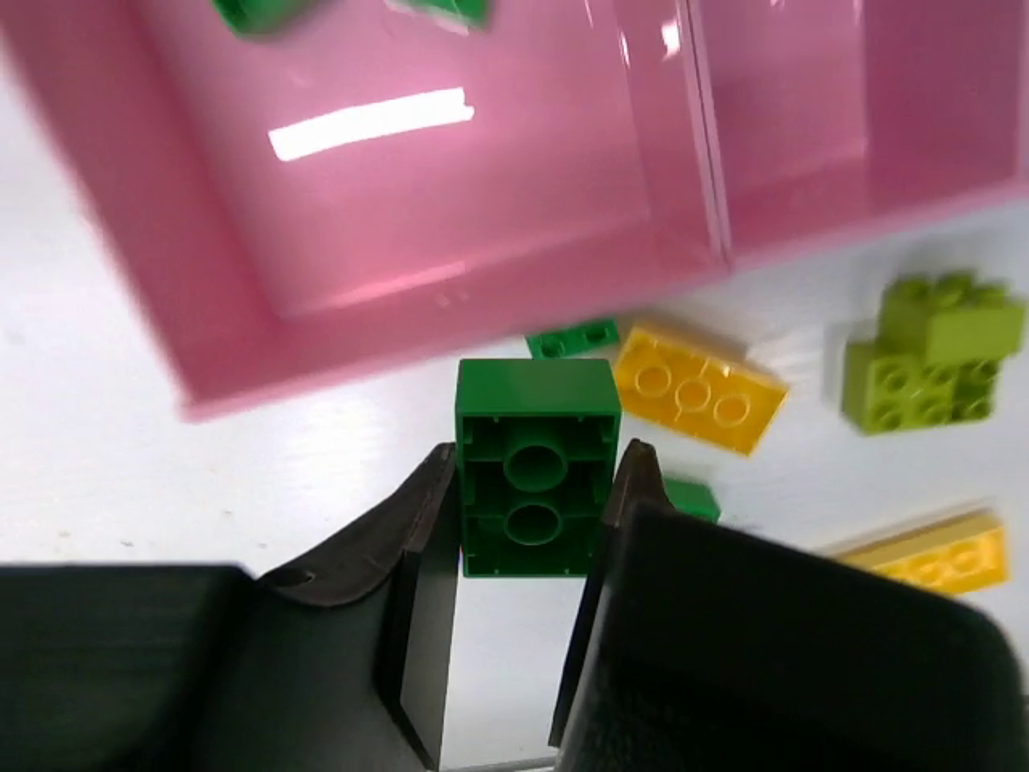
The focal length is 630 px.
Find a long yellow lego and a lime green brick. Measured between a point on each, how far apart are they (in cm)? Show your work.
Long yellow lego: pixel (701, 394), depth ≈ 22.7 cm
Lime green brick: pixel (952, 320), depth ≈ 20.7 cm
Difference in the image plane ≈ 8.2 cm
Depth difference = 22.7 - 20.7 = 2.0 cm
Straight-line distance = sqrt(difference in the image plane^2 + depth difference^2) = sqrt(8.2^2 + 2.0^2) = 8.4 cm
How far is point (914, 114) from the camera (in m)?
0.182
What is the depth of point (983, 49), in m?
0.151
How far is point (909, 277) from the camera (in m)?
0.230
